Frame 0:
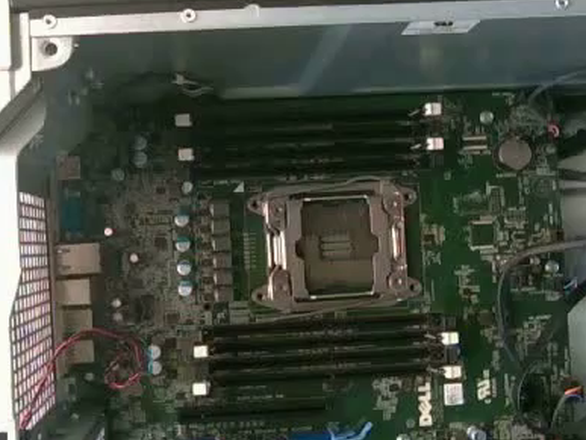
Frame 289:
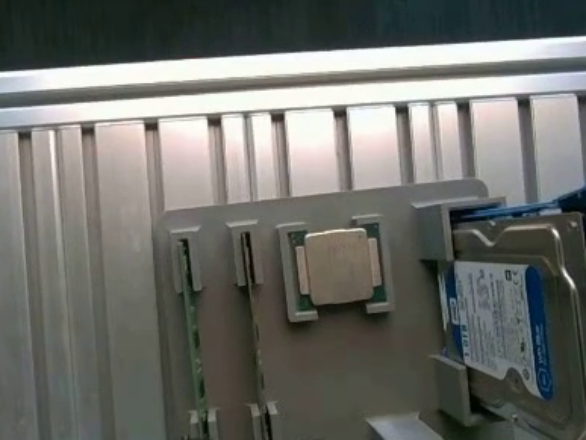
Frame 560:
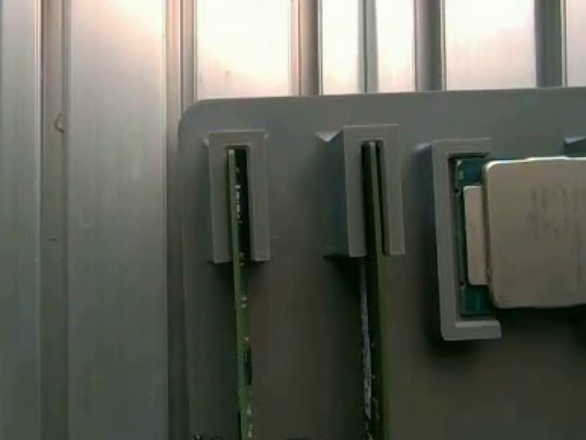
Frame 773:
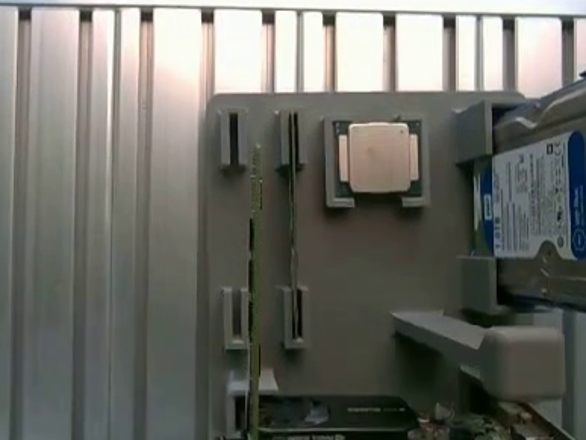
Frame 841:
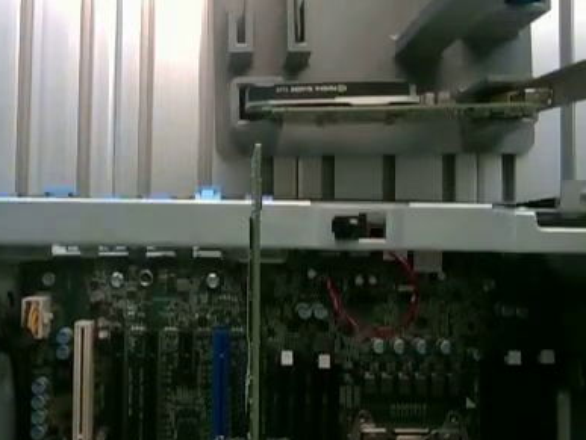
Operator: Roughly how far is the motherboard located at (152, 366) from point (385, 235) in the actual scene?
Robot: The motherboard located at (152, 366) and point (385, 235) sit about 19.2cm from each other.
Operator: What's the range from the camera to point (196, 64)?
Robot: The camera depth at point (196, 64) is 38.5cm.
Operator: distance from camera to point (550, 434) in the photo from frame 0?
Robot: The distance from the camera to point (550, 434) in the photo from frame 0 is 37.4cm.
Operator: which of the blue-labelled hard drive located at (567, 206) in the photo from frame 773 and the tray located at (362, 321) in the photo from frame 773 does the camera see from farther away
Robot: Given the blue-labelled hard drive located at (567, 206) in the photo from frame 773 and the tray located at (362, 321) in the photo from frame 773, the farther one from the lens is the tray.
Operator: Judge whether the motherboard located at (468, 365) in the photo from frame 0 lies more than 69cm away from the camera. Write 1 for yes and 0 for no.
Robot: 0
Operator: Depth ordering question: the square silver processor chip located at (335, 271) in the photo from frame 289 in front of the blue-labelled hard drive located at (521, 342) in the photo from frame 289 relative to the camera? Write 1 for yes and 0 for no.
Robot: 0
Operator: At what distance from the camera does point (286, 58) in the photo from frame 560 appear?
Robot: The camera depth at point (286, 58) in the photo from frame 560 is 19.2cm.
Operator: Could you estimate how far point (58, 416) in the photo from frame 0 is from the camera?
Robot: Measured from the camera, point (58, 416) in the photo from frame 0 is 30.3cm away.
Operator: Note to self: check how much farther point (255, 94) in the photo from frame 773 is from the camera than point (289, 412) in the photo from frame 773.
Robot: The depth gap between point (289, 412) in the photo from frame 773 and the farther point (255, 94) in the photo from frame 773 is 5.8cm.
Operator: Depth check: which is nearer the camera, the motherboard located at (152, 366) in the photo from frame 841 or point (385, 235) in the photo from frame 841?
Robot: Checking the motherboard located at (152, 366) in the photo from frame 841 against point (385, 235) in the photo from frame 841, the one with less depth is point (385, 235) in the photo from frame 841.
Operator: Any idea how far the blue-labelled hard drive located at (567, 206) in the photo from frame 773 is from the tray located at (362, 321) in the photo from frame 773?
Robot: The segment joining the blue-labelled hard drive located at (567, 206) in the photo from frame 773 and the tray located at (362, 321) in the photo from frame 773 has a length of 14.1cm.
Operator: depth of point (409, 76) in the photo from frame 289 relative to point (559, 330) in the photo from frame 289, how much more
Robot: Taking point (559, 330) in the photo from frame 289 as the reference, point (409, 76) in the photo from frame 289 is farther away by 14.3cm.
